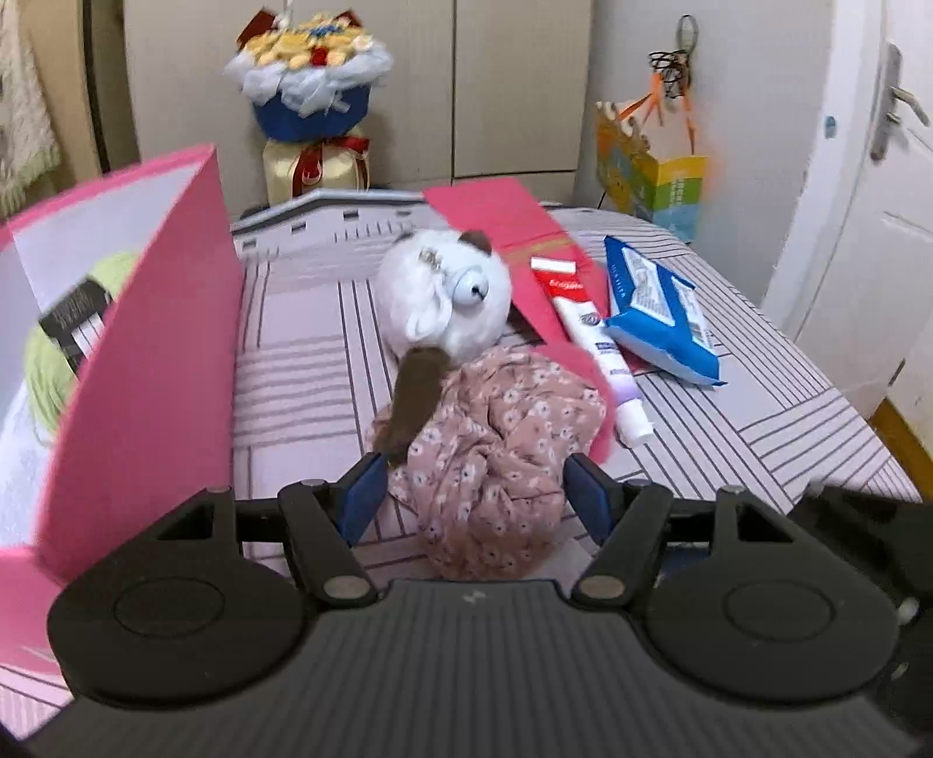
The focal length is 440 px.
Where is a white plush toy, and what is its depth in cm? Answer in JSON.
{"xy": [444, 298], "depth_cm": 19.1}
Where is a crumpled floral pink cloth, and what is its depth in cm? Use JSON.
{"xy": [496, 461], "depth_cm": 13.8}
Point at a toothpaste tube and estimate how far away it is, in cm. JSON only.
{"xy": [595, 344], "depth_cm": 22.5}
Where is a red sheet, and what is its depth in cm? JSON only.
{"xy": [502, 216], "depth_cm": 29.2}
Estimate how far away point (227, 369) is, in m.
0.21
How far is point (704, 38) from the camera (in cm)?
53.3
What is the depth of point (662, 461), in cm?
19.9
